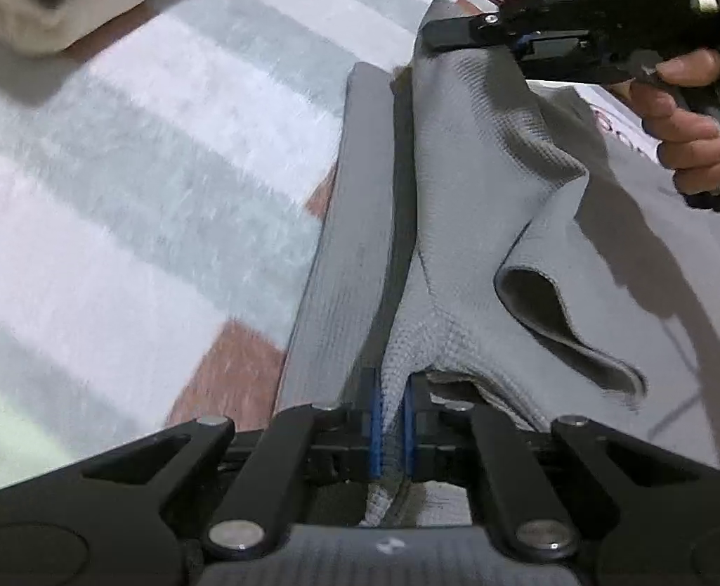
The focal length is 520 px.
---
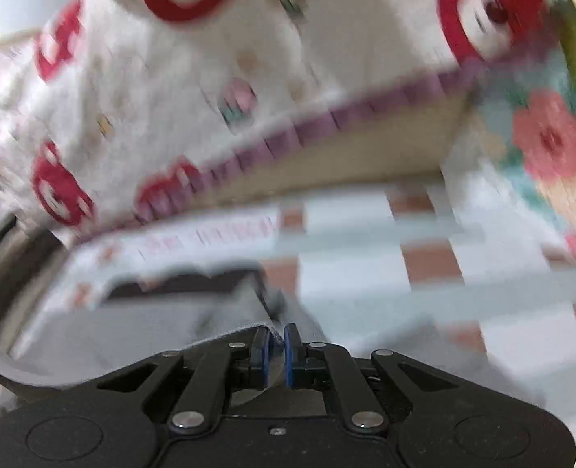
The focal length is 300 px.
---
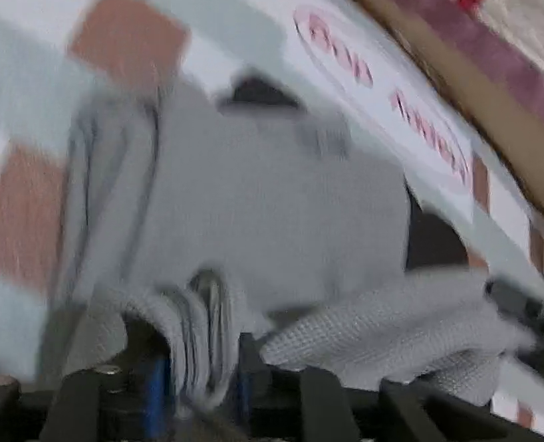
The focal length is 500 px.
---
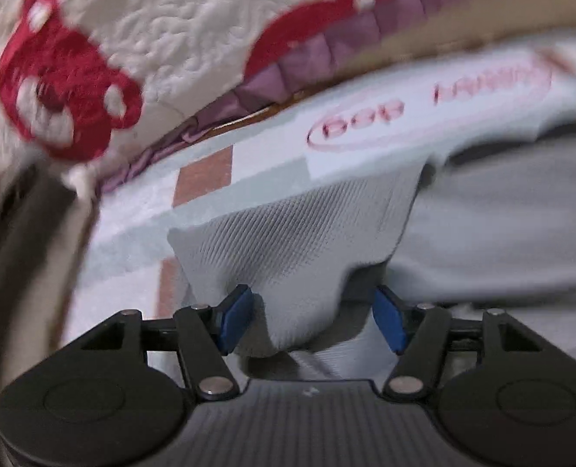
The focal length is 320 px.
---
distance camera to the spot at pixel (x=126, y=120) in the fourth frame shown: 34.5 cm
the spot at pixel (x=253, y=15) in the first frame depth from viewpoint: 28.4 cm
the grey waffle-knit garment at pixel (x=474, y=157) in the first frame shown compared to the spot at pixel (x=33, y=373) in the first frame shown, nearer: the spot at pixel (x=33, y=373) in the first frame shown
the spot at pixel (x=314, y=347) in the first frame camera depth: 19.6 cm
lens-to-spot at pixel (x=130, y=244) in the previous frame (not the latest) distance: 24.3 cm
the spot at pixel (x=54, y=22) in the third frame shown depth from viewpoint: 25.4 cm
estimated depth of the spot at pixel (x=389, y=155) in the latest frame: 26.2 cm
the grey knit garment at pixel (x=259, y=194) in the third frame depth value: 30.8 cm
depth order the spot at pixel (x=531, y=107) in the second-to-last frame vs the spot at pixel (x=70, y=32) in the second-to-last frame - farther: the spot at pixel (x=531, y=107) in the second-to-last frame
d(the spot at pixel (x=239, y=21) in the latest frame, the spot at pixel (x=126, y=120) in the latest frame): 18.0 cm
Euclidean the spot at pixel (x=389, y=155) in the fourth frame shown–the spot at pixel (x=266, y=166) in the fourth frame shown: 11.9 cm
